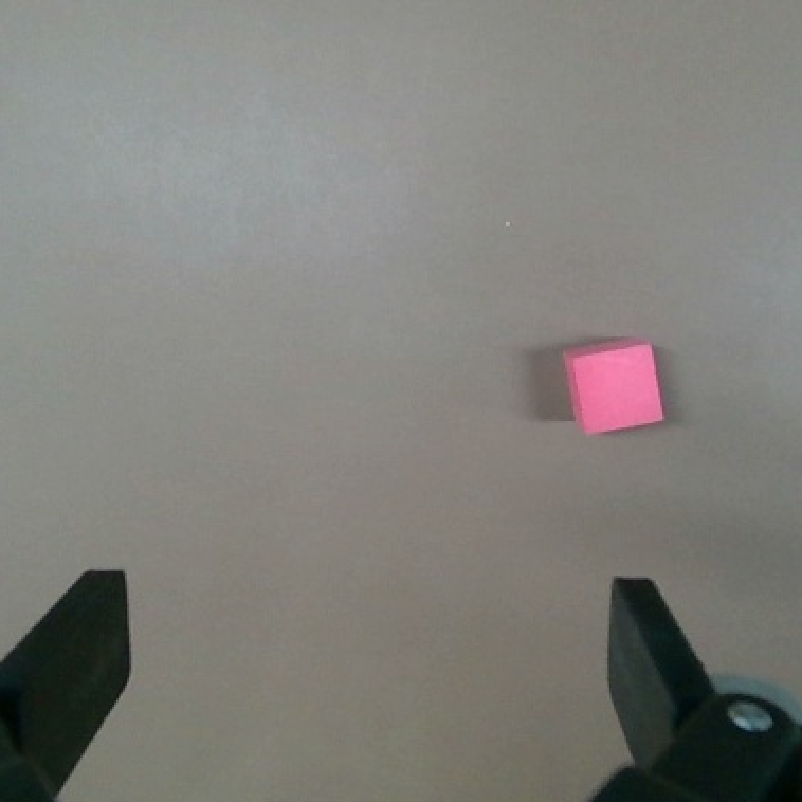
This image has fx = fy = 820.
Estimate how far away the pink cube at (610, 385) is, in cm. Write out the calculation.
Actual size ≈ 6.2 cm
Opposite edges: (572, 392), (656, 378)
Size in pixels = sqrt((656 - 572)^2 + (392 - 378)^2) = 85 px
Distance from the camera = focal length * actual size / size in pixels = 820 * 6.2 / 85 = 59.8 cm
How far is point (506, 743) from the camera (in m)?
0.69
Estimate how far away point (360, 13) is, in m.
0.67
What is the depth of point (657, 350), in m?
0.67
